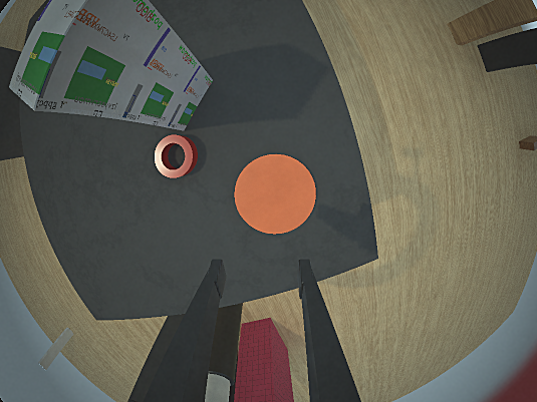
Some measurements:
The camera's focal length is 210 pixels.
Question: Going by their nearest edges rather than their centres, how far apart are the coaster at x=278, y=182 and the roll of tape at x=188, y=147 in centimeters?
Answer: Roughly 6 cm.

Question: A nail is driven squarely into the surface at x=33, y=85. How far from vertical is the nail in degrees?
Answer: Roughly 0 deg.

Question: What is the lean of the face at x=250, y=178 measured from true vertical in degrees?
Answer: Roughly 90 deg.

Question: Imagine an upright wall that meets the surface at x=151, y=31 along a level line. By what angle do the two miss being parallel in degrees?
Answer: Roughly 0 deg.

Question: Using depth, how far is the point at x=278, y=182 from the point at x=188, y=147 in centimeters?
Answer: Roughly 11 cm.

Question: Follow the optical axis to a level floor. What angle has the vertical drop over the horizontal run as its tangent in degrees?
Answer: Roughly 76 deg.

